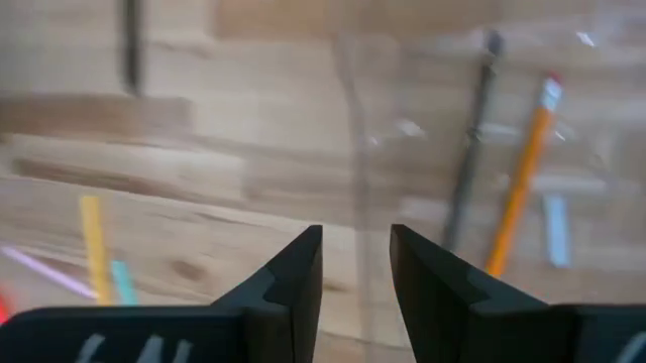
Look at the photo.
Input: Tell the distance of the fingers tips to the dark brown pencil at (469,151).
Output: 133 mm from the fingertips.
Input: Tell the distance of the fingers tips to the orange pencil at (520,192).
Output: 146 mm from the fingertips.
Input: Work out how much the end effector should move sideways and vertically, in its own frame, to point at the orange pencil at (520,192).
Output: Go 110 mm to the right and 22 mm down.
